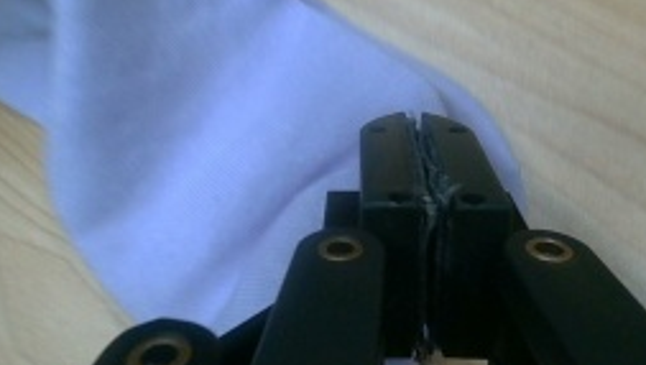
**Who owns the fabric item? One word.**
Unknown

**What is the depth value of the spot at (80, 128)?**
13.4 centimeters

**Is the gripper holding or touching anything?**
The jaws look closed with nothing held between them, though I can't tell whether they're touching the fabric below.

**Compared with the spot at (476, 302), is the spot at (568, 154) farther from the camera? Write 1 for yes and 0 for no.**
1

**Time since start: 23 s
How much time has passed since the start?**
23 seconds have passed since the start.

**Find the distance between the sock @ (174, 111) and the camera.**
14.9 centimeters

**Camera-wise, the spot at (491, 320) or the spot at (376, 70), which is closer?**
the spot at (491, 320)

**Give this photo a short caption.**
Gripper over pale fabric on wood

